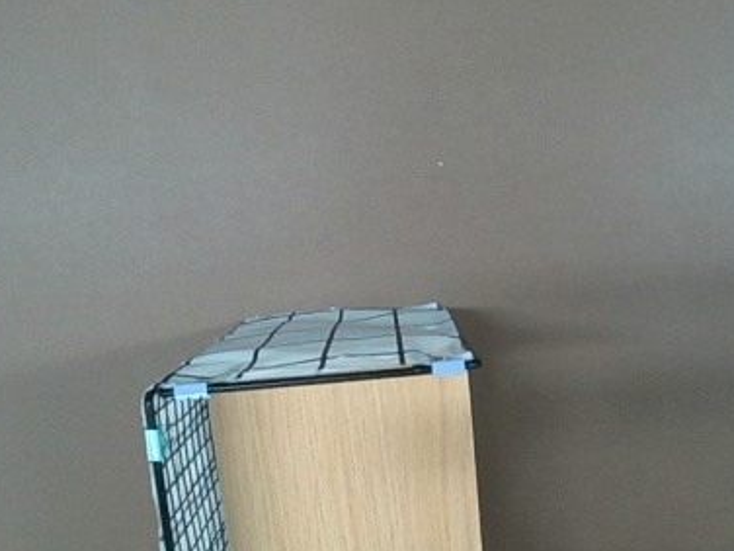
- Guess how far the spot at (584, 424) is from the lens.
(A) 0.56 m (B) 0.85 m
- A
- Guess how far the spot at (473, 251) is from the lens.
(A) 0.37 m (B) 0.55 m
- B
- Guess how far the spot at (342, 471) is from the lens.
(A) 0.38 m (B) 0.26 m (C) 0.13 m (D) 0.18 m
- A
- Guess how far the spot at (588, 163) is from the lens.
(A) 0.80 m (B) 1.18 m (C) 0.54 m (D) 0.37 m
- C
